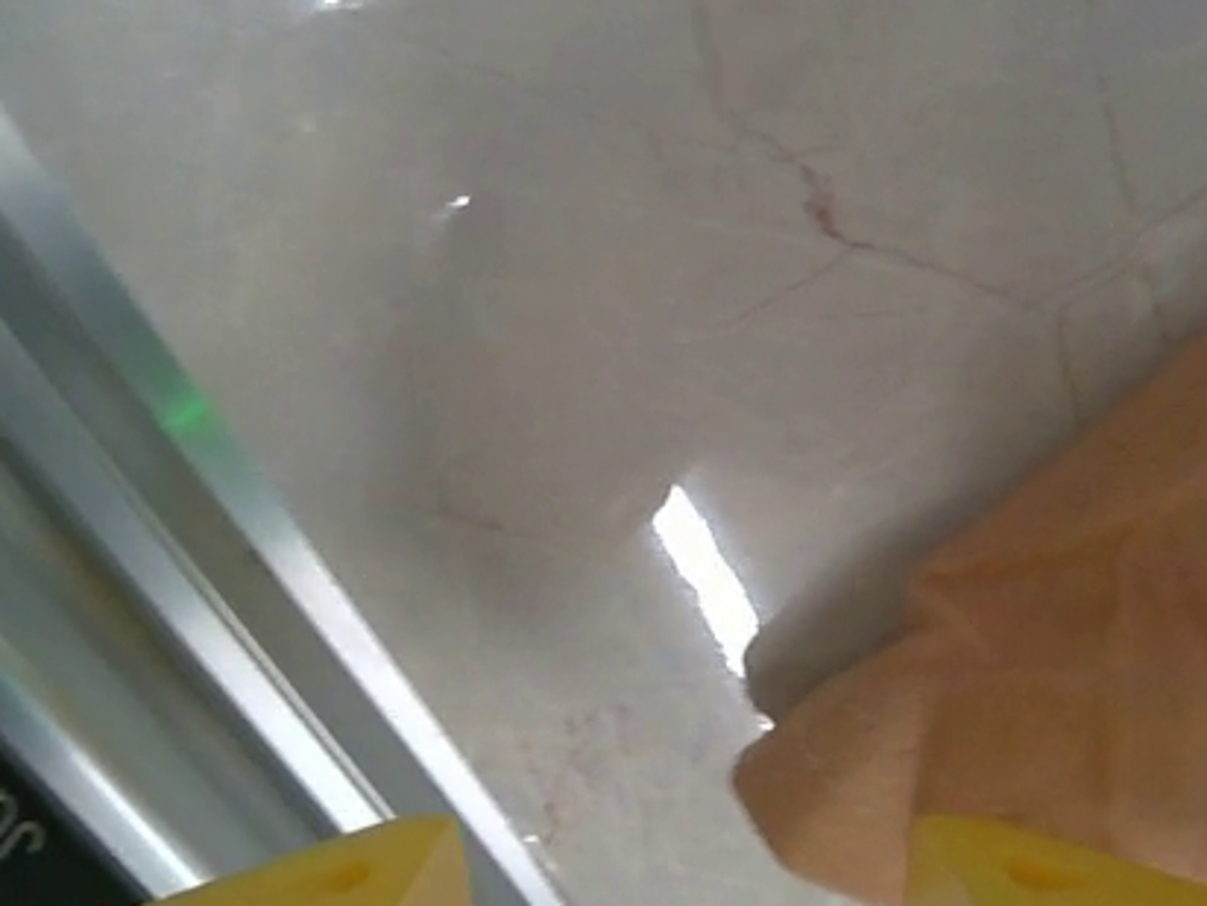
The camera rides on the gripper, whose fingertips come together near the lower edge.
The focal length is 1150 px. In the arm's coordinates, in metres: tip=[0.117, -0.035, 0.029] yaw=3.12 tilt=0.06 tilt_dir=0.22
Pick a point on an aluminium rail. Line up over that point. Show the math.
Aluminium rail: pixel (106, 526)
Where the gripper would land: (694, 720)
Error right in the picture ≈ -0.067 m
Error up in the picture ≈ 0.007 m
Picture right, in the arm's axes = (cos(yaw), sin(yaw)) = (cos(3.12), sin(3.12)) = (-1.000, 0.022)
Picture up, in the arm's axes = (-sin(yaw), cos(yaw)) = (-0.022, -1.000)
Move = error right × picture right + error up × picture up = -0.067 × (-1.000, 0.022) + 0.007 × (-0.022, -1.000) = (0.067, -0.008) m
Target = tip + move = (0.117, -0.035) + (0.067, -0.008) = (0.184, -0.043) m
Length of the move = √(0.067² + (-0.008)²) = 0.067 m
Lined up already (within 0.02 m)? 0.067 ≥ 0.02, so no
